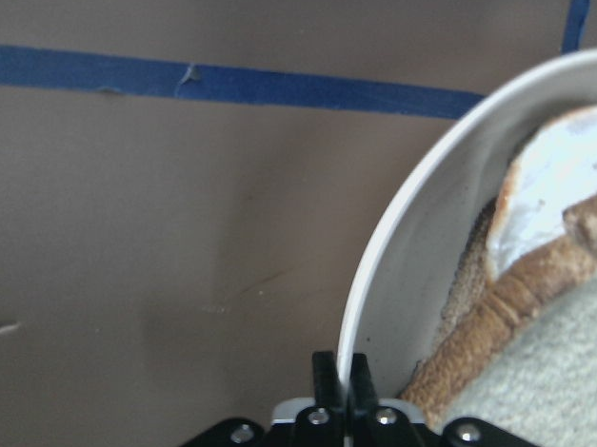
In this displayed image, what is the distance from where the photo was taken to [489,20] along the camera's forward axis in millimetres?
154

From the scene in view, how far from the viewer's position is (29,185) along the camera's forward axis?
4.85 inches

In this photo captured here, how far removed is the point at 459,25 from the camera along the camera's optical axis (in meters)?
0.15

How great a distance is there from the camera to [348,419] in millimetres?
128

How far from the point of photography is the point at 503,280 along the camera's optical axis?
14.1cm

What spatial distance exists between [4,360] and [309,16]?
139 millimetres

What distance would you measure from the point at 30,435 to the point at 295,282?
0.320 feet

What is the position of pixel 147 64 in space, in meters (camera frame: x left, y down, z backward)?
(0.043, -0.045, -0.125)

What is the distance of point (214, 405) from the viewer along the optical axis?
0.519 ft

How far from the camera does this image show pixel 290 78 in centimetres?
13.8

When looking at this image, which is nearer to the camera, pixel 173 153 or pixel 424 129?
pixel 173 153

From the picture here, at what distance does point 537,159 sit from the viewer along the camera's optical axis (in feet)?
0.46

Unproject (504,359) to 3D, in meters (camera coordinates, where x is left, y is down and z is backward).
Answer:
(-0.068, 0.045, -0.145)

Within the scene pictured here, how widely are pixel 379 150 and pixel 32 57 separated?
106mm

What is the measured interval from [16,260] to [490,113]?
15.6cm

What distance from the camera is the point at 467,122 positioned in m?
0.15

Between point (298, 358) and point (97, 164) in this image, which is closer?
point (97, 164)

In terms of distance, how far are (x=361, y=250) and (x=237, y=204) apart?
4.9 cm

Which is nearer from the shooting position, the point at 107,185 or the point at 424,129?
the point at 107,185

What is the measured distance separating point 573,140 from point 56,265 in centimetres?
16.7

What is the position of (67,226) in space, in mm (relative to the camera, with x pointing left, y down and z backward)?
(67, 1, -129)
